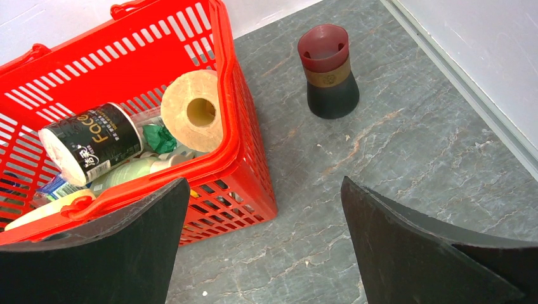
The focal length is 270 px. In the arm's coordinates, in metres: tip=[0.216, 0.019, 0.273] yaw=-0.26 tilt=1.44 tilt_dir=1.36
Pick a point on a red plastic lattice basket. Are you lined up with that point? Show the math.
Red plastic lattice basket: pixel (244, 159)
Spot straight below the gripper: (332, 262)
Error right in the image ≈ -0.035 m
Error up in the image ≈ 0.051 m
Image right, in the arm's axes = (cos(yaw), sin(yaw)) = (cos(-0.26), sin(-0.26)) = (0.966, -0.257)
Image up, in the arm's axes = (-sin(yaw), cos(yaw)) = (0.257, 0.966)
Move = error right × image right + error up × image up = -0.035 × (0.966, -0.257) + 0.051 × (0.257, 0.966) = (-0.021, 0.058) m
Goal = tip + move = (0.216, 0.019) + (-0.021, 0.058) = (0.195, 0.077) m
Distance to move = √((-0.021)² + 0.058²) = 0.062 m
Lined up (within 0.02 m)? 0.062 ≥ 0.02, so no
